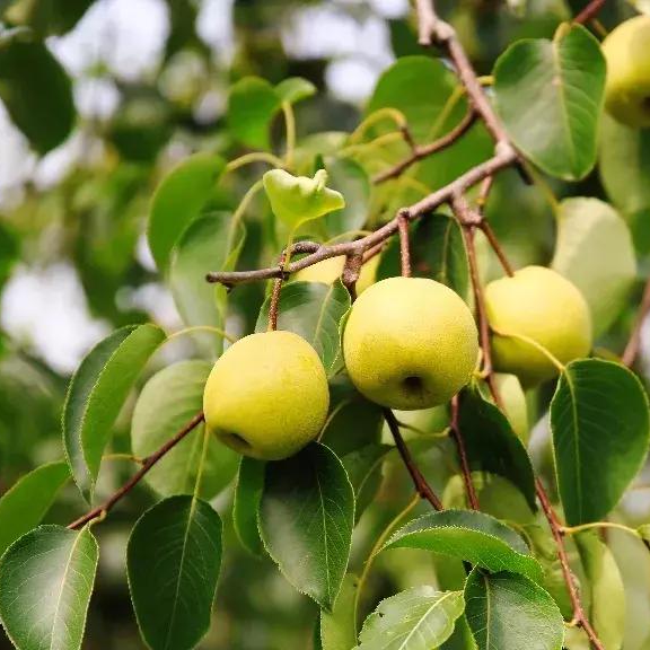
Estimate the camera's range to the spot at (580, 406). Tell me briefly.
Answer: 81.2 centimeters, roughly.
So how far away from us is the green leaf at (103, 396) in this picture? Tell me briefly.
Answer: About 76.2 centimeters from the camera.
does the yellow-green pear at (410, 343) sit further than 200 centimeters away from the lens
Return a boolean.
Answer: False
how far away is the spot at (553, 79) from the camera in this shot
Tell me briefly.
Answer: Somewhere near 90.6 centimeters.
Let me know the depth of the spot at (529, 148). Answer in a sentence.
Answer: I'd say 88.1 centimeters.
